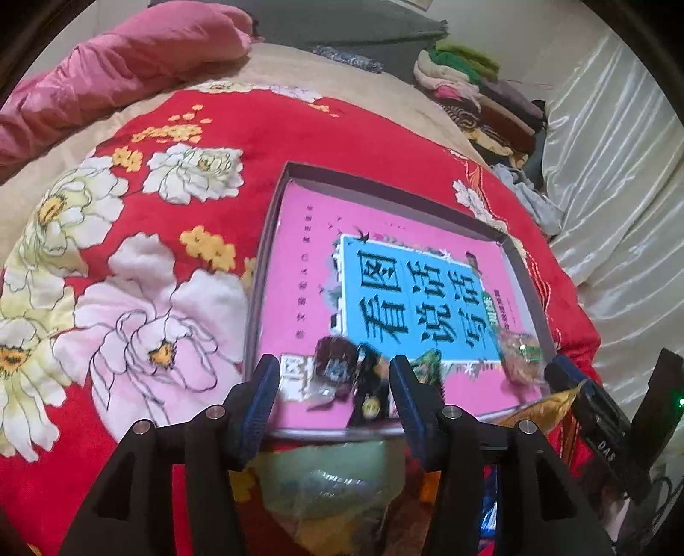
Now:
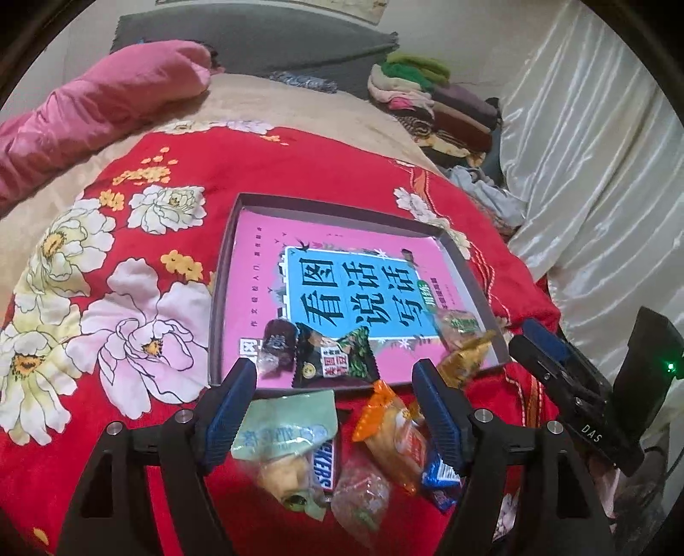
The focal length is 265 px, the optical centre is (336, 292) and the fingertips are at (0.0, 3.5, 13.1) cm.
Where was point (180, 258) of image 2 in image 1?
[207, 237]
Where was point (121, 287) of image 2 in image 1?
[126, 270]
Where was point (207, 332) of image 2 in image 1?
[240, 341]
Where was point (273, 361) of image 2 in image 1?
[328, 393]
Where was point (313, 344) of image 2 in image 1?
[380, 374]
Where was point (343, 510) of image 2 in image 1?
out of view
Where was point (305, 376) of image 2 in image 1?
[366, 414]
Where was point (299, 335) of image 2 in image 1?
[363, 360]
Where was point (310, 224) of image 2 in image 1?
[370, 210]
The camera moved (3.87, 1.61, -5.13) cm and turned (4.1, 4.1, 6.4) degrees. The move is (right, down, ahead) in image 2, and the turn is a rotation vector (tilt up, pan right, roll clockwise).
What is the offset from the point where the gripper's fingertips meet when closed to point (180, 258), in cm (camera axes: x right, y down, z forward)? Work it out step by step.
Same point in image 1: (207, 237)
Lens distortion: too large to triangulate
Depth by eye ≈ 21.0 cm
Right of the camera ≈ -14.3 cm
Down from the camera ≈ -3.2 cm
From the fingertips = (right, down, depth) - fingertips = (-14.3, -3.2, 21.0) - (0.0, 3.5, 13.1) = (-14.3, -6.7, 7.9) cm
Would closing now pinch that exact spot? no
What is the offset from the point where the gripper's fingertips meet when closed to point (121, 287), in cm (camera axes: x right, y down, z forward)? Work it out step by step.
Same point in image 1: (126, 270)
Lens distortion: too large to triangulate
Depth by eye ≈ 18.2 cm
Right of the camera ≈ -19.6 cm
Down from the camera ≈ -0.5 cm
From the fingertips = (right, down, depth) - fingertips = (-19.6, -0.5, 18.2) - (0.0, 3.5, 13.1) = (-19.6, -4.0, 5.1) cm
Would closing now pinch that exact spot? no
